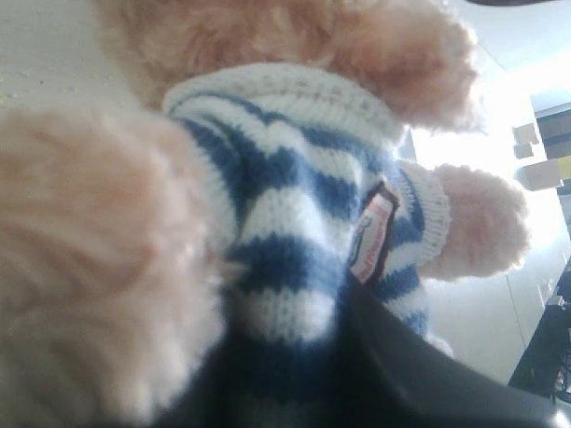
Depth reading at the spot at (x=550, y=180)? Seen from the camera, the spot at (x=550, y=180) lies at a depth of 1235 mm.
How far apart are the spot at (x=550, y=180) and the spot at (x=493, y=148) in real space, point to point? The spot at (x=493, y=148) lies at a distance from the spot at (x=550, y=180) of about 345 mm.
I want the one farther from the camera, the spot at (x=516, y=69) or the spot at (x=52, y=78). Looking at the spot at (x=516, y=69) and the spot at (x=52, y=78), the one further back is the spot at (x=516, y=69).
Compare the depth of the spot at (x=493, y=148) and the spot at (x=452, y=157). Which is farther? In this photo, of the spot at (x=493, y=148) and the spot at (x=452, y=157), the more distant one is the spot at (x=493, y=148).
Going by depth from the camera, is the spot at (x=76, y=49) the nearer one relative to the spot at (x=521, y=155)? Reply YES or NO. YES
